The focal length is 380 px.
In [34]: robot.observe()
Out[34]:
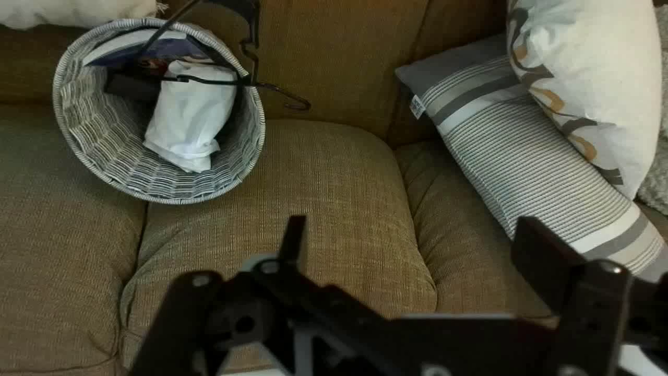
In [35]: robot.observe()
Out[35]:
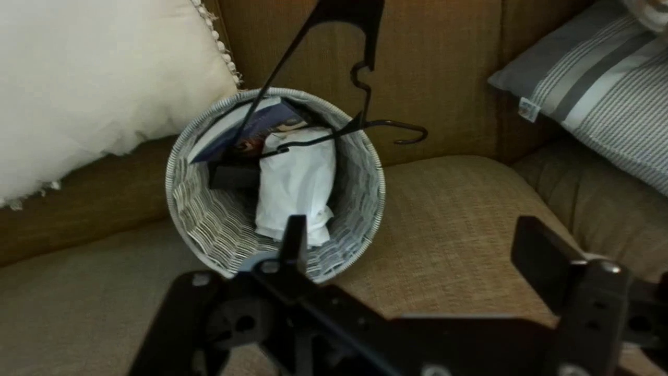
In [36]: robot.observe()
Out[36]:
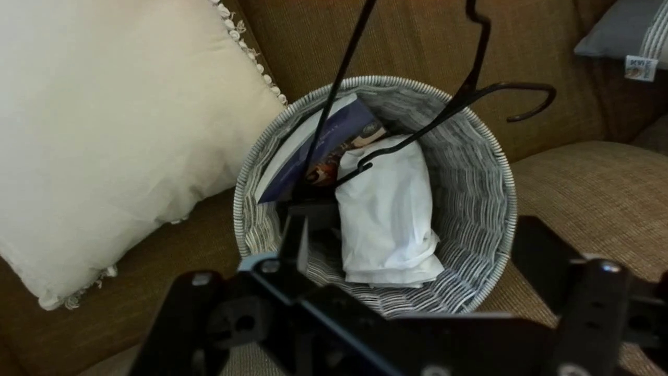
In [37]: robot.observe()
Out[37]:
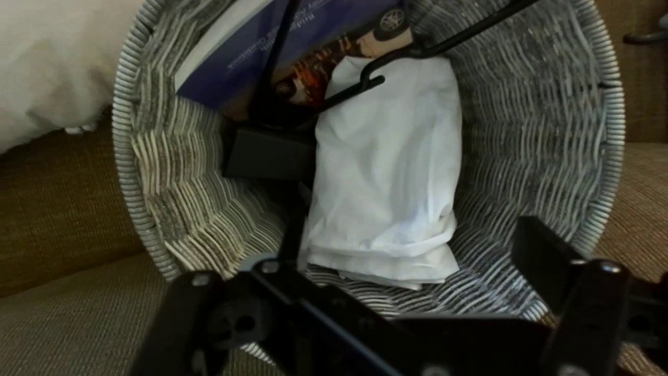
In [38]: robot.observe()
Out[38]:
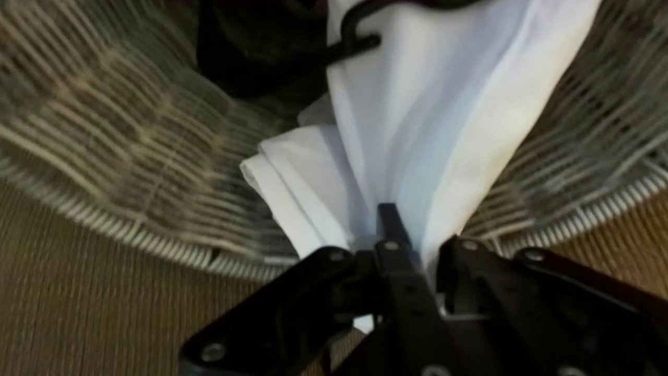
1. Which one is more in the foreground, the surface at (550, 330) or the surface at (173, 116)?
The surface at (550, 330)
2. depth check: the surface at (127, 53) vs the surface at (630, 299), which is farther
The surface at (127, 53)
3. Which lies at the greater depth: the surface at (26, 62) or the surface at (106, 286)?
The surface at (106, 286)
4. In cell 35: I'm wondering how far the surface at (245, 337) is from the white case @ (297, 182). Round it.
19 inches
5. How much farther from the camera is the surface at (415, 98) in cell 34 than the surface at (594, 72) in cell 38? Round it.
27 inches
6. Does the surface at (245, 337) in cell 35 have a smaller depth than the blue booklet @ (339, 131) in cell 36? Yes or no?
Yes
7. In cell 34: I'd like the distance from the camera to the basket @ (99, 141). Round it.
24 inches
